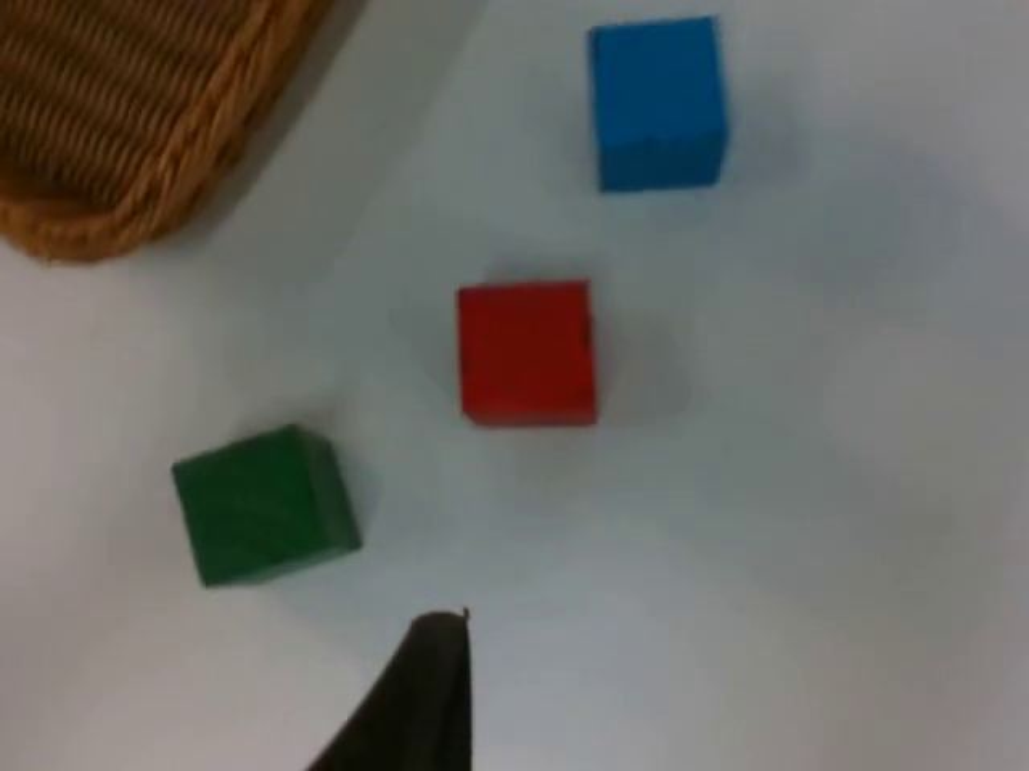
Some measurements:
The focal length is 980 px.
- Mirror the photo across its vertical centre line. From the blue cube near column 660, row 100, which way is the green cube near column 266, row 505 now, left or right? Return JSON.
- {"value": "right"}
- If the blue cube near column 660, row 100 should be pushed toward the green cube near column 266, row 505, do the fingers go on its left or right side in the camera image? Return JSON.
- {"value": "right"}
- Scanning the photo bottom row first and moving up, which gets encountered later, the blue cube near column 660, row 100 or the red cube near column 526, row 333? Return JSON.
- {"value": "the blue cube"}
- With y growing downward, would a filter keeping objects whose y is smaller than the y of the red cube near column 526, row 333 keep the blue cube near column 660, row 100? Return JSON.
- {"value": "yes"}
